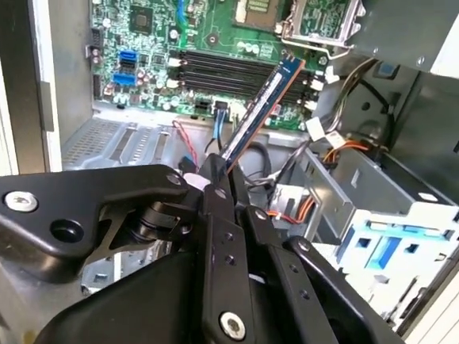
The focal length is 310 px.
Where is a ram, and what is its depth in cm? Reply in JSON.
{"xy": [265, 104], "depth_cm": 14.3}
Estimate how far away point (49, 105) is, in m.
0.20
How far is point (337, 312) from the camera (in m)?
0.10
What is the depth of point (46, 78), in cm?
18.7
